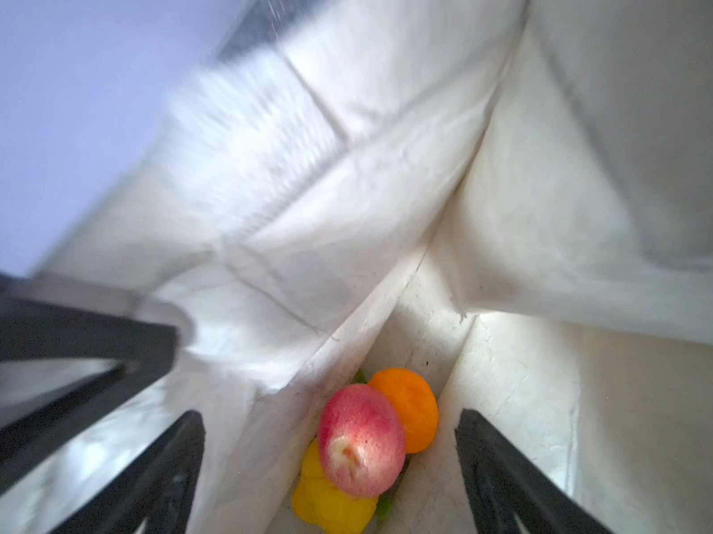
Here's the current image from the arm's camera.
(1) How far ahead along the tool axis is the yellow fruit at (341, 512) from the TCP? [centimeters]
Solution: The fingertips would draw even with the yellow fruit at (341, 512) after a forward move of 5.5 centimeters.
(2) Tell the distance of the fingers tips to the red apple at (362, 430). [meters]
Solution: Measured from the fingertips, the red apple at (362, 430) is 0.110 meters away.
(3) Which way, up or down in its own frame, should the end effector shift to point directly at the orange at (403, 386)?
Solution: To aim directly at the orange at (403, 386), the end effector must shift, in its own frame, down.
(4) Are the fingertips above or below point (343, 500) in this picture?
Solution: The fingertips appear above point (343, 500) in the picture.
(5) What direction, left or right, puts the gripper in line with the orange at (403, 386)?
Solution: The orange at (403, 386) lies to the gripper's right.
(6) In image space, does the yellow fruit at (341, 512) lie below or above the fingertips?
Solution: In the image, the yellow fruit at (341, 512) is below the fingertips.
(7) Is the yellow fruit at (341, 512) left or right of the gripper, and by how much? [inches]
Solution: The lateral move that lines the hand up with the yellow fruit at (341, 512) is 0.4 inches right.
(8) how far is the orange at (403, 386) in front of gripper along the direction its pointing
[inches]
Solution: Along the gripper's pointing direction, the orange at (403, 386) lies ahead of the fingertips by 4.4 inches.
